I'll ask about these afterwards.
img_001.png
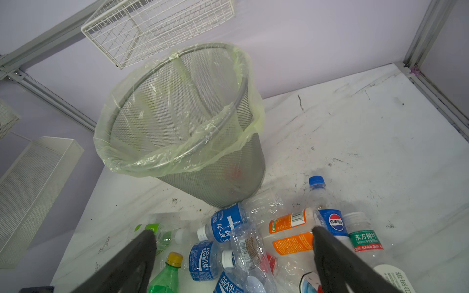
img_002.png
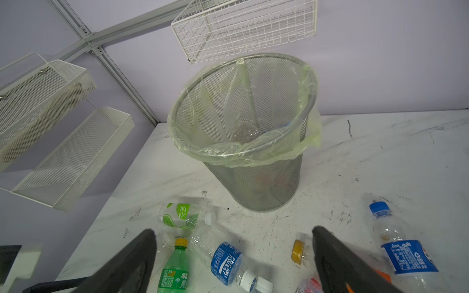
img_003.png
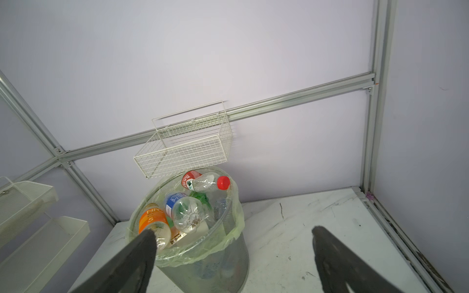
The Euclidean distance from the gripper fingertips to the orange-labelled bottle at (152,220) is 12.6 inches.
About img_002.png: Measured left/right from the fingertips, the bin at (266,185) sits 2.7 inches to the right.
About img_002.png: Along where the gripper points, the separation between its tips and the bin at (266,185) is 7.3 inches.
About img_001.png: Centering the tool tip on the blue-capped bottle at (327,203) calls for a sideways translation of 7.8 inches to the right.
